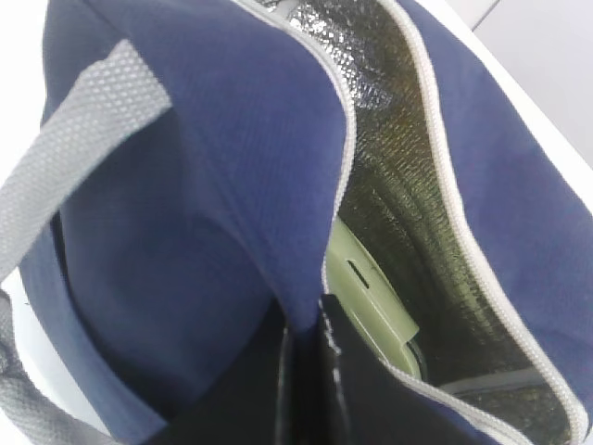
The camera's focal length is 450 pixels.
[request] Under 3.3 cm from the camera, the spot at [340, 403]? Answer in JSON.
[reply] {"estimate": false}
[request] quick q: the spot at [572, 53] under 100 cm from the cam? Answer in JSON.
[reply] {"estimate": true}
[request] Distance of the spot at [576, 95] from the lens? In cm, please. A rough figure will do. Answer in JSON.
[reply] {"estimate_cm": 64}
